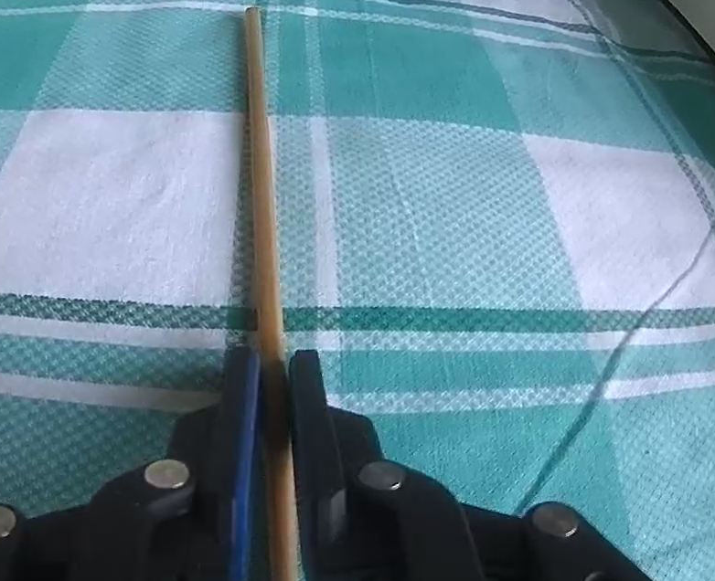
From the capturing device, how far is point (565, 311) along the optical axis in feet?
0.513

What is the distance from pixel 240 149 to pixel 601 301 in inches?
4.80

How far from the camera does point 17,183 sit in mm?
146

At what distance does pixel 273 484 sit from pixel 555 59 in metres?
0.220

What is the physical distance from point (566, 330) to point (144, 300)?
115 millimetres

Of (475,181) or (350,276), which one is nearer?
(350,276)

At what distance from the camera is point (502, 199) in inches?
6.97

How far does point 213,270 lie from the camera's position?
0.471 feet

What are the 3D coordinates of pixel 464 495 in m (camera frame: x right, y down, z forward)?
(0.025, 0.047, 0.123)

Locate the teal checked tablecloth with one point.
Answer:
(464,178)

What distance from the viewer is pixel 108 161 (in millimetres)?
157

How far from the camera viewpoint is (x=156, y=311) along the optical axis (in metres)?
0.134

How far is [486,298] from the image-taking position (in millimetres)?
154

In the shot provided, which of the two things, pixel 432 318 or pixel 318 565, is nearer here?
pixel 318 565

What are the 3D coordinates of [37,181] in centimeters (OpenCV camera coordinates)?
(-9.6, -3.1, 14.8)

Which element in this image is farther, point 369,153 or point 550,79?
point 550,79

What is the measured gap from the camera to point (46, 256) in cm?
13.5

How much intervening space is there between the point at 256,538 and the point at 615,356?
0.108m
